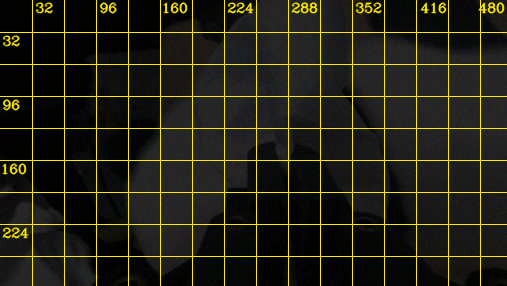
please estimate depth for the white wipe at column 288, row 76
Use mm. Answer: Approximately 95 mm
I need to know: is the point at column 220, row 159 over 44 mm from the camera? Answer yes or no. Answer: Yes
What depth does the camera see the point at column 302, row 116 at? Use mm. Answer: Approximately 96 mm
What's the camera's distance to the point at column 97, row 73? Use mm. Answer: Approximately 1491 mm
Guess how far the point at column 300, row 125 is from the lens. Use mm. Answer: Approximately 97 mm
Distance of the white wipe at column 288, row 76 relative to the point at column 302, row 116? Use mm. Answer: Approximately 12 mm
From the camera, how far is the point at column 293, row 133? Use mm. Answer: Approximately 99 mm
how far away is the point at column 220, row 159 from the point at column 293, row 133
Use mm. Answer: Approximately 25 mm
